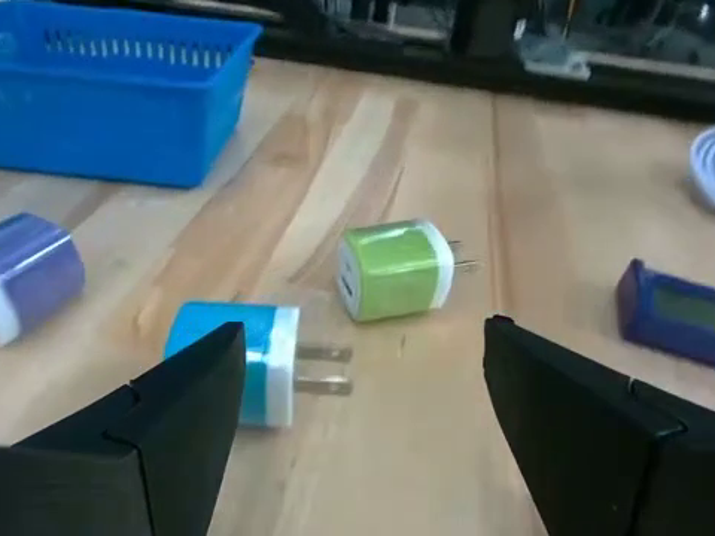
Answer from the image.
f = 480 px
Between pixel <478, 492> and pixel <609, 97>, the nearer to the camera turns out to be pixel <478, 492>.
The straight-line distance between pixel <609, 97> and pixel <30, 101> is 0.395 m.
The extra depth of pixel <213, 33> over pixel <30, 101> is 0.078 m.
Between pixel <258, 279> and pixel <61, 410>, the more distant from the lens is pixel <258, 279>.
